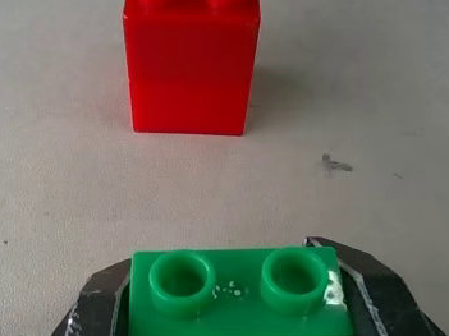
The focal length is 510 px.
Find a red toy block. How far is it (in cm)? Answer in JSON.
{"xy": [192, 37], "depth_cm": 12.2}
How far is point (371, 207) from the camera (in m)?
0.14
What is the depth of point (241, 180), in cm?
14.2
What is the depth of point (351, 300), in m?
0.07
